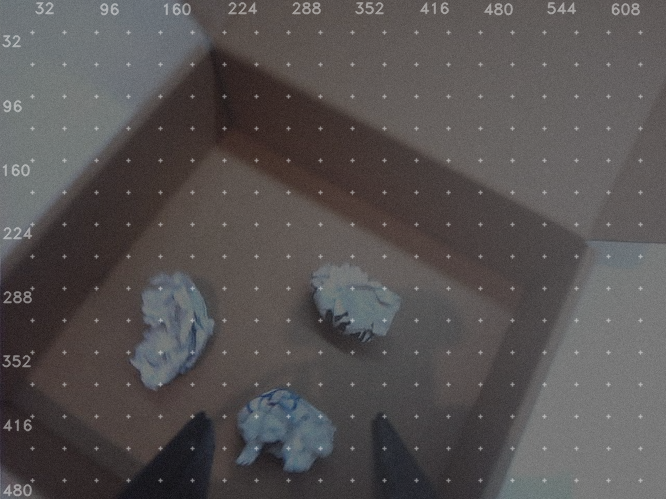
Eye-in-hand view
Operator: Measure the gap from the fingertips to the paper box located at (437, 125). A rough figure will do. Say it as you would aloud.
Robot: six inches
